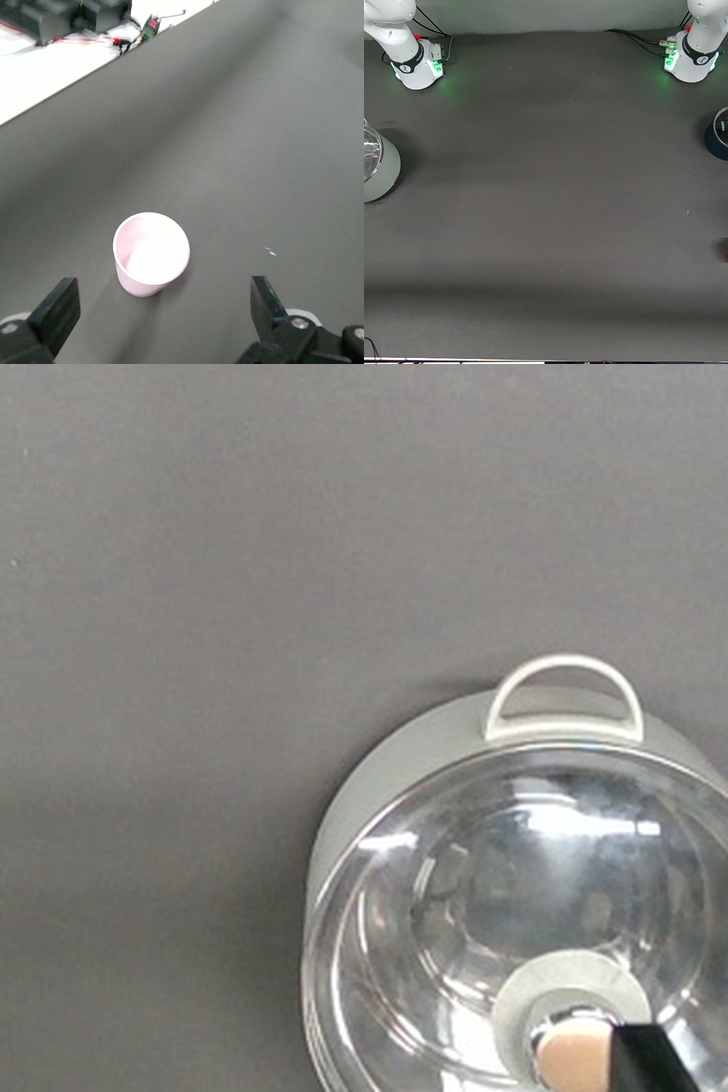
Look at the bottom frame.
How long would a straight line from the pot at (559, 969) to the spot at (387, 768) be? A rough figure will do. 13 cm.
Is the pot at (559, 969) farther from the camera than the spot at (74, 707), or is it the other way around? The spot at (74, 707).
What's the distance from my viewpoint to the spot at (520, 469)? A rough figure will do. 57 cm.
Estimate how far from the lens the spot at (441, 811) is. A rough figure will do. 54 cm.
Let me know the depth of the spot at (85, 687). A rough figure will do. 59 cm.
